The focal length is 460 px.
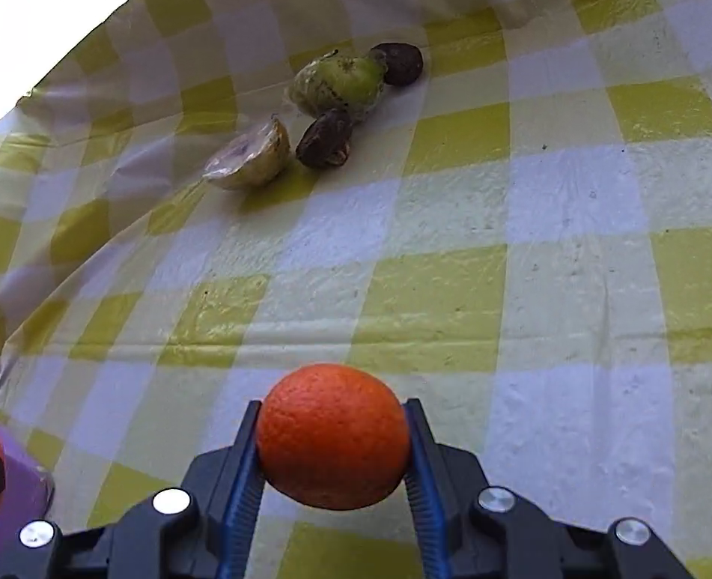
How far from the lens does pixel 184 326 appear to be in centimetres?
23.4

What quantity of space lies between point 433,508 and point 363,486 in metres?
0.019

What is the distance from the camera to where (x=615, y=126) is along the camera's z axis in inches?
7.28

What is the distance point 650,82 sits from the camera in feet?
0.626

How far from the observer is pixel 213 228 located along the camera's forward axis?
29.0cm

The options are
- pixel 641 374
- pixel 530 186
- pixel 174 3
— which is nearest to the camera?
pixel 641 374

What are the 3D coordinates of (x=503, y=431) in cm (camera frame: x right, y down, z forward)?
(4.3, 4.1, 12.6)

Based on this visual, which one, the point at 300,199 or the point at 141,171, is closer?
the point at 300,199

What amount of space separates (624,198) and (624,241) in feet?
0.076

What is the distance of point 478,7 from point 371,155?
150 mm

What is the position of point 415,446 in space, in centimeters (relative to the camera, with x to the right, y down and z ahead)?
(1.4, 3.5, 9.8)

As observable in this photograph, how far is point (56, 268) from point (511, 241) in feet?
1.202

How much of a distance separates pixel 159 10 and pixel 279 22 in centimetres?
11.7

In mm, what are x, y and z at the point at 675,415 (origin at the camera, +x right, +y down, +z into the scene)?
(89, 34, 102)

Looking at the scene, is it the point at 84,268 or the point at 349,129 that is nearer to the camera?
the point at 349,129

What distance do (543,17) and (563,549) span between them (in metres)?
0.315

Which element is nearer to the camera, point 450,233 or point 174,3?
point 450,233

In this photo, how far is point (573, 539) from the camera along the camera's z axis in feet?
0.234

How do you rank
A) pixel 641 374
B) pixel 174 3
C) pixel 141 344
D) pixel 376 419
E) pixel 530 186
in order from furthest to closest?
1. pixel 174 3
2. pixel 141 344
3. pixel 530 186
4. pixel 641 374
5. pixel 376 419

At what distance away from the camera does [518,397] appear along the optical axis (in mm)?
131

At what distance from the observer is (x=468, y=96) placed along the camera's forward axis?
0.256 metres

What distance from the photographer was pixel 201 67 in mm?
361

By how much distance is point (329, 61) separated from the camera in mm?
258
